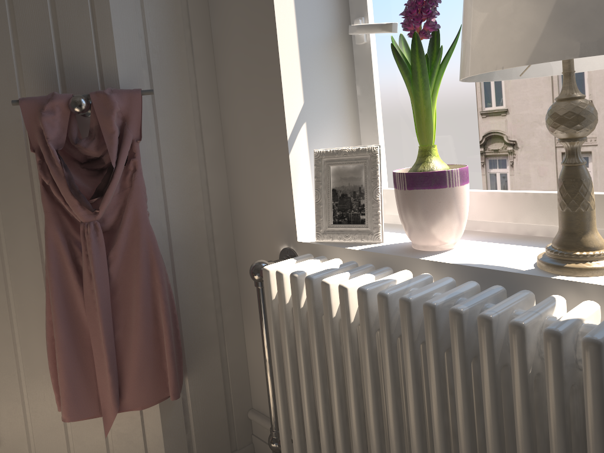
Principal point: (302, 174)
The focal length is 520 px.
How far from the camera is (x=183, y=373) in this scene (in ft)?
4.66

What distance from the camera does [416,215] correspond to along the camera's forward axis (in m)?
1.06

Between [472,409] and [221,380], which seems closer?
[472,409]

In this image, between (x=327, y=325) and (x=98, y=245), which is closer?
(x=327, y=325)

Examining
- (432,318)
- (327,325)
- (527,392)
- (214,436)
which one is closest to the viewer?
(527,392)

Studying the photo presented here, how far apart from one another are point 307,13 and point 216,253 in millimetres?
705

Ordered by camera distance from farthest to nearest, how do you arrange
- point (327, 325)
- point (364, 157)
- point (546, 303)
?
point (364, 157) > point (327, 325) > point (546, 303)

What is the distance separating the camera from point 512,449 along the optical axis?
0.78 meters

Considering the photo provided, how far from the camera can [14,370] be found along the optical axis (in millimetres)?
1388

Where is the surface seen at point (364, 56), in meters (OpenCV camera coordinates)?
(0.16, -0.31, 1.38)

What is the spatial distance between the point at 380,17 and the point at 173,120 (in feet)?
2.00

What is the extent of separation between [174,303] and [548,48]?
106 cm

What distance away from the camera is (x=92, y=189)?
4.25 feet

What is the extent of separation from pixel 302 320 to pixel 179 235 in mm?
494

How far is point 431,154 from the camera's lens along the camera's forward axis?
1078 mm

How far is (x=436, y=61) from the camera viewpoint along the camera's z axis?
1.04 meters

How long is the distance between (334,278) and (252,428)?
819 mm

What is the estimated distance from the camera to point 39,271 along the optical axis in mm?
1360

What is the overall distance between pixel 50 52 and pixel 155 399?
0.92 m

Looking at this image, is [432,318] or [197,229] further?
[197,229]

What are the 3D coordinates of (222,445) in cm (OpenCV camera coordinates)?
(-23, 78, 149)

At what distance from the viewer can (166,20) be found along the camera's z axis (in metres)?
1.39

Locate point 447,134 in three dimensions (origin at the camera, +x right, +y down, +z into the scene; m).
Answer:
(0.34, -0.09, 1.23)
